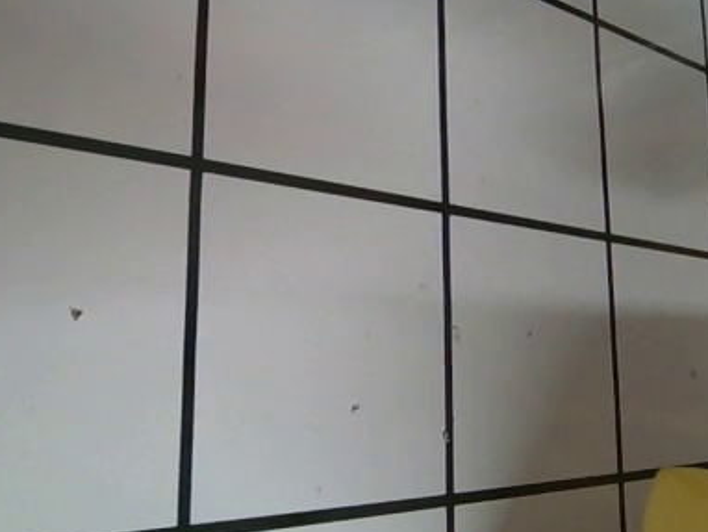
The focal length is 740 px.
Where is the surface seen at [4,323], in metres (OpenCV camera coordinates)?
(-0.083, 0.014, 0.167)

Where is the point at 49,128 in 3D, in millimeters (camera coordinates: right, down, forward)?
(-77, -35, 178)

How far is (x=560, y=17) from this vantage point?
32.5 cm

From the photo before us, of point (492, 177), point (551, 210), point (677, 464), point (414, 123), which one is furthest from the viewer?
point (677, 464)

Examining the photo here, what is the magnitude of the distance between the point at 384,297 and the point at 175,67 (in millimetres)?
99

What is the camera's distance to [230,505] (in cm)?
20.2

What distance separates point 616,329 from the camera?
327mm

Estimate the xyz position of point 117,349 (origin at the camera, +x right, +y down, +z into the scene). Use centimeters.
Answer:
(-6.1, 2.2, 18.5)

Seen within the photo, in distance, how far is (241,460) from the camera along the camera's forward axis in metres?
0.20

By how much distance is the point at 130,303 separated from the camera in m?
0.19

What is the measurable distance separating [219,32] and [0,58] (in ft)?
0.22

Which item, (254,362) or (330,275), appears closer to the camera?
(254,362)

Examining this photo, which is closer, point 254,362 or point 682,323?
point 254,362

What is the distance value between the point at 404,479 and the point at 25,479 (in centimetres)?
12.2

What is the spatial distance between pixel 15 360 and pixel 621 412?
250 millimetres

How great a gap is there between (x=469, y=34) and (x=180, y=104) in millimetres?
132

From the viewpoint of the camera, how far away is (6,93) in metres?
0.17

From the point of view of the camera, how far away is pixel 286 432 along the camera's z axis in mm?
215

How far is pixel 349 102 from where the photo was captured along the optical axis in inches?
9.57

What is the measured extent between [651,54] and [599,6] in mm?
44

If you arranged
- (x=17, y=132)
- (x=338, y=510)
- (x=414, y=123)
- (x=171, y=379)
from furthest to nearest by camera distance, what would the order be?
1. (x=414, y=123)
2. (x=338, y=510)
3. (x=171, y=379)
4. (x=17, y=132)

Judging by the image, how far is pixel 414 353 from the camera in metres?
0.25
